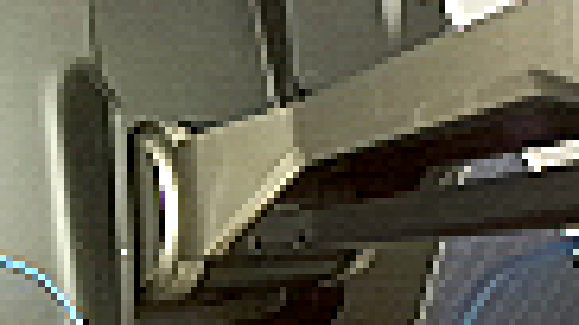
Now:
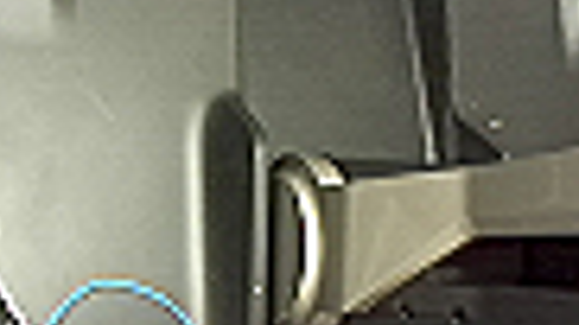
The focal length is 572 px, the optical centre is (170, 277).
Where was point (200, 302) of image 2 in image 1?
[68, 272]
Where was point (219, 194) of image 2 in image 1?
[80, 163]
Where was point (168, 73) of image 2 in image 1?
[19, 42]
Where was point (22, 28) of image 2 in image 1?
out of view
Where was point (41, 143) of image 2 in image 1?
out of view
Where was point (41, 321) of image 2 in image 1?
out of view
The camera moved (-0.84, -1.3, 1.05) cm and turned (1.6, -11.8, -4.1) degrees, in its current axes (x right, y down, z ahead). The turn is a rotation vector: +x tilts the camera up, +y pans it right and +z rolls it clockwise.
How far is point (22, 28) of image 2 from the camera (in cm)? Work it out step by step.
Same point in image 1: out of view, so can't triangulate
Depth by eye: about 38.8 cm
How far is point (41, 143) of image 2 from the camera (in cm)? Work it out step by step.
Same point in image 1: out of view, so can't triangulate
Depth by eye: about 38.4 cm
